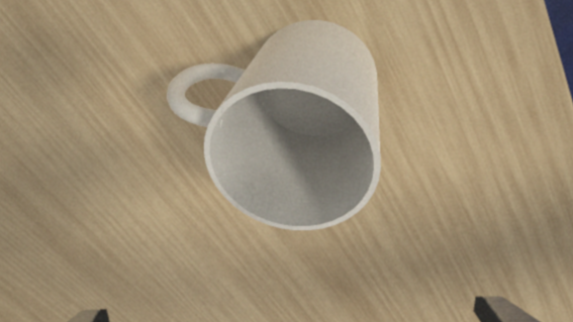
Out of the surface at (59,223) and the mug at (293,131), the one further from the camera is the surface at (59,223).
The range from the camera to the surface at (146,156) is 0.342 m.
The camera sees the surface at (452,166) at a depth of 0.293 m.
